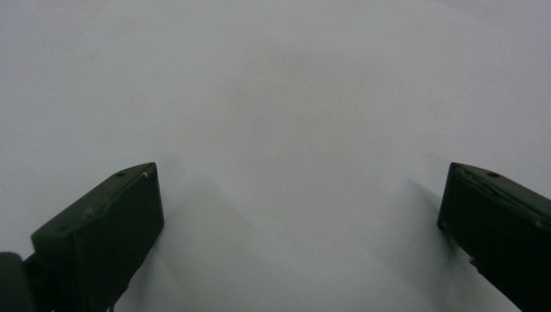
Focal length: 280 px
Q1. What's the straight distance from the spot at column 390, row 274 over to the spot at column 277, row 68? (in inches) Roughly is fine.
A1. Approximately 4 inches.

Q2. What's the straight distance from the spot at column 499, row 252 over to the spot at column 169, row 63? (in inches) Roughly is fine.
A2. Approximately 5 inches.

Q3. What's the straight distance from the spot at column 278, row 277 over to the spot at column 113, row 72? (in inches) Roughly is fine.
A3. Approximately 4 inches.

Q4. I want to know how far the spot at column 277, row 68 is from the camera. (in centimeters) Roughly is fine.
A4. The camera is 13 centimeters from the spot at column 277, row 68.

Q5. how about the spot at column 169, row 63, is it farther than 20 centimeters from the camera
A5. no

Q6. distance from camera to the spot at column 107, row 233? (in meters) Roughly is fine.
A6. Close to 0.06 meters.

